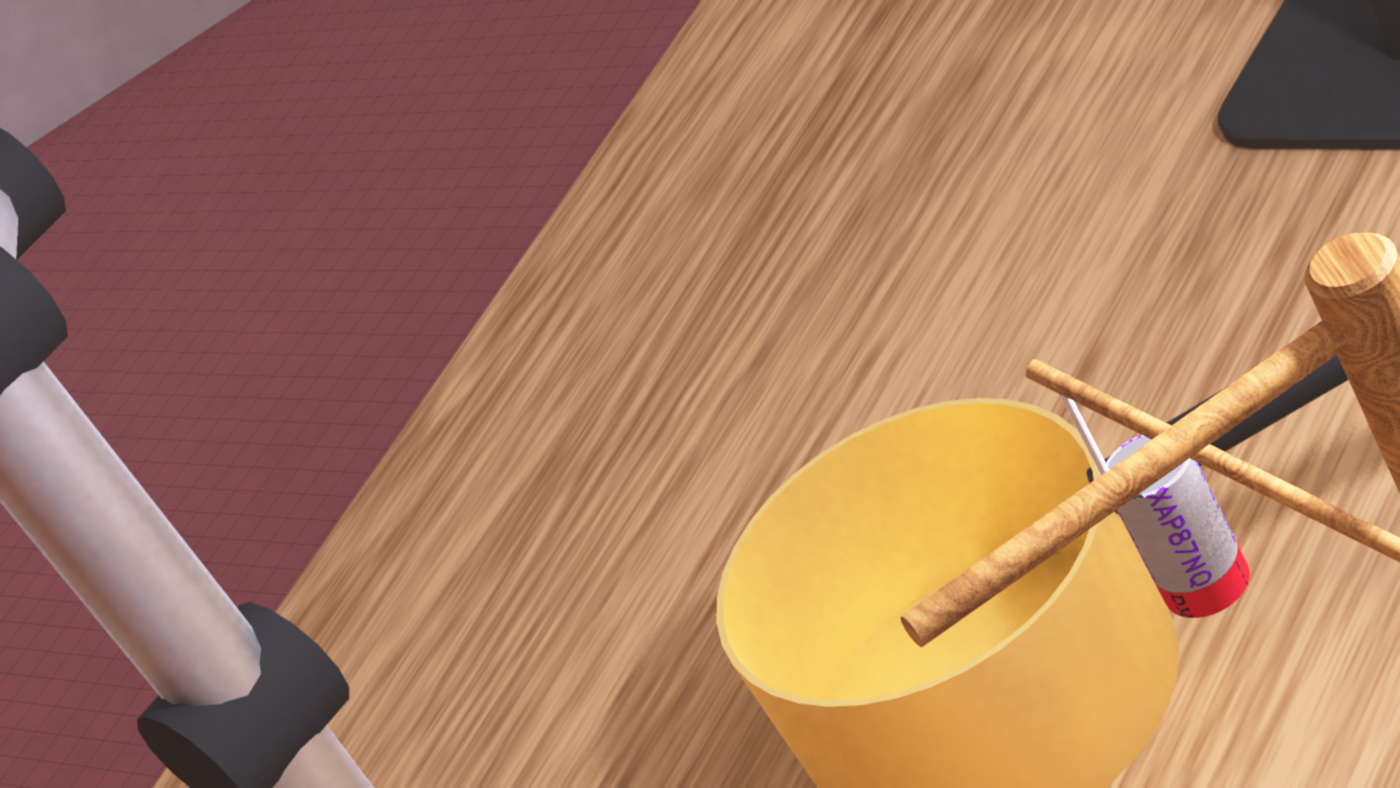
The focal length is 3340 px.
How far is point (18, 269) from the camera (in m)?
1.18
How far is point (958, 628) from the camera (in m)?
1.45
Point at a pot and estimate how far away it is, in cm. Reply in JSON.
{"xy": [907, 542], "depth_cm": 145.7}
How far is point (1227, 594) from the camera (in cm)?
94.2
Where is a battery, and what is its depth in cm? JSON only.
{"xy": [1184, 540], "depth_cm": 92.8}
